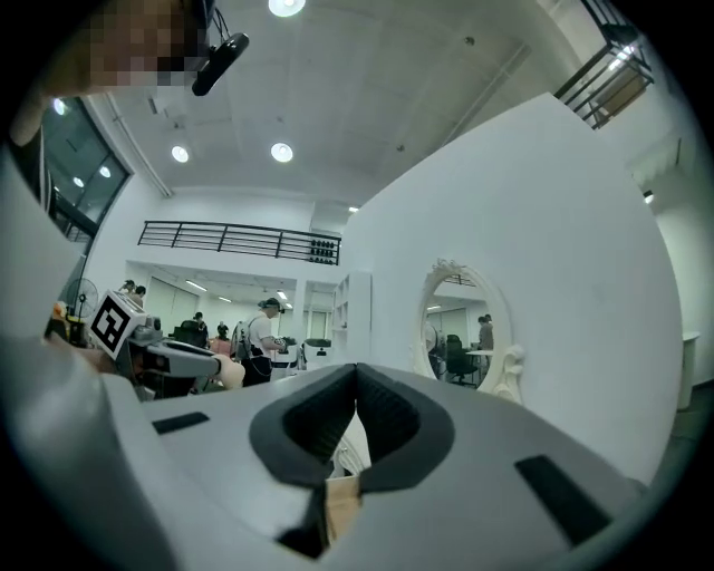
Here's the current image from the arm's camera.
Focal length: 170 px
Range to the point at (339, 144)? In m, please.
3.787 m
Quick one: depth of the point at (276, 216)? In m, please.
4.258 m
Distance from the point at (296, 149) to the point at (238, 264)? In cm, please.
344.6 cm
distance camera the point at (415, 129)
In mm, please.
3334 mm
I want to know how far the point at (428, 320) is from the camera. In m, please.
0.907 m
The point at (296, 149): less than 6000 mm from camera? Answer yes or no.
yes
